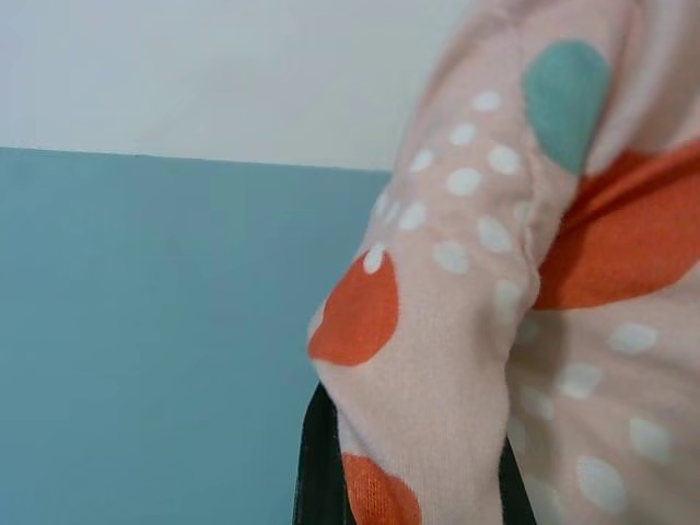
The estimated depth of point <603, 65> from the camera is 0.094 meters.
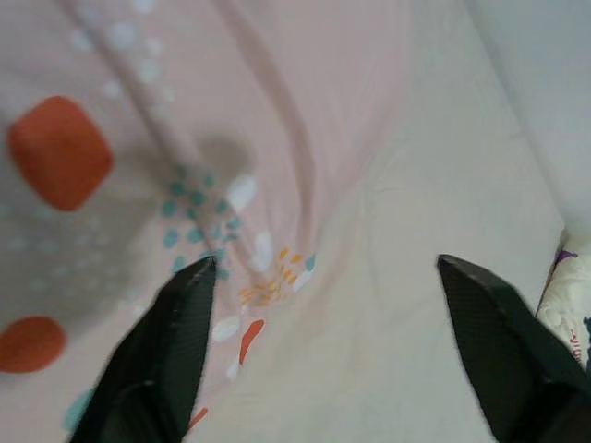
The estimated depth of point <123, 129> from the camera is 0.157 meters.
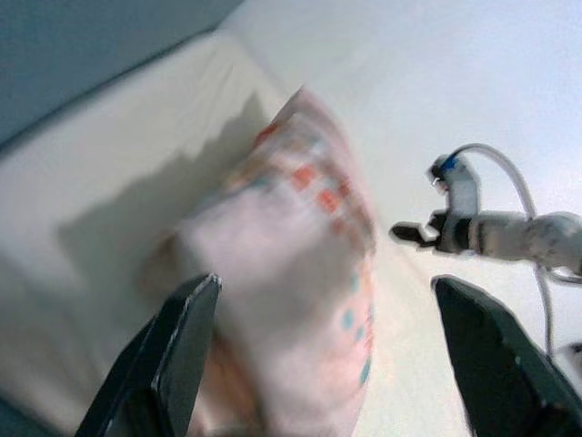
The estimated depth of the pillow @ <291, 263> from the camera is 0.394 meters.
